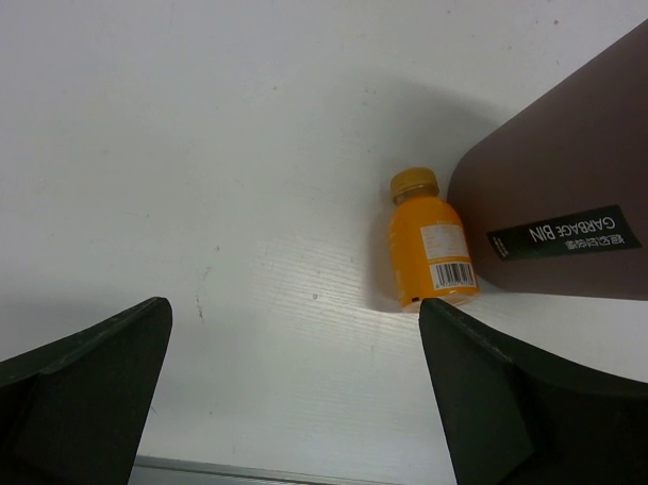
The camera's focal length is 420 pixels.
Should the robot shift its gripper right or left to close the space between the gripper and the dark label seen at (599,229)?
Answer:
right
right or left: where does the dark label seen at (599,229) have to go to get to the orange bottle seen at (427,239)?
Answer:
left
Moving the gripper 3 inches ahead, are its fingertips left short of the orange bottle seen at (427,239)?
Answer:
yes
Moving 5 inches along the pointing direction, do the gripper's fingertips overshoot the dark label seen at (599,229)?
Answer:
yes
